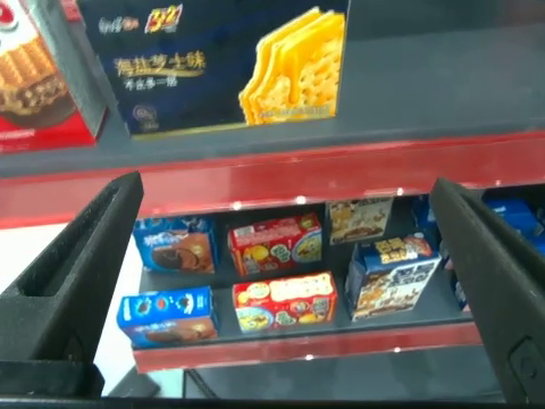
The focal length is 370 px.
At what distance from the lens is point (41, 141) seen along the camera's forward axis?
25.9 cm

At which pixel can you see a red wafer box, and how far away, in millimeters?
(1, 74), 216 millimeters

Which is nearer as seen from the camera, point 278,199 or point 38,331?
point 38,331

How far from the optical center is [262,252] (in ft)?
1.88

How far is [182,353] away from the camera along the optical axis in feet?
1.78

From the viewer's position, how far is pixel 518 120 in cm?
26.8

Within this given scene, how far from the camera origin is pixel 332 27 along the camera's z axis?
22.2cm

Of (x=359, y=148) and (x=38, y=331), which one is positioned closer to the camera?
(x=38, y=331)

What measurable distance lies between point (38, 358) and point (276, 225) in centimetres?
50.4

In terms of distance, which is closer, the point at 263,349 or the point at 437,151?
the point at 437,151

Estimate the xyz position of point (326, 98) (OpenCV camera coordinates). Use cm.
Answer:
(3.7, -7.4, 26.0)

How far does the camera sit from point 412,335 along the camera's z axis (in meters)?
0.55

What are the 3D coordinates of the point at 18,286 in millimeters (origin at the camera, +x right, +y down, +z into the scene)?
(-55, 18, 77)

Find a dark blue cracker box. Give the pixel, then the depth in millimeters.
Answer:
(224,63), 233 millimeters

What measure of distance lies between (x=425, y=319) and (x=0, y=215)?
536 mm

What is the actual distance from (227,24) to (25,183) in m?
0.18

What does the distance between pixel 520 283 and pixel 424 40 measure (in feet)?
1.05

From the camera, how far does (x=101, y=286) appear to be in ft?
0.31

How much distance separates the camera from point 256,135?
10.48 inches
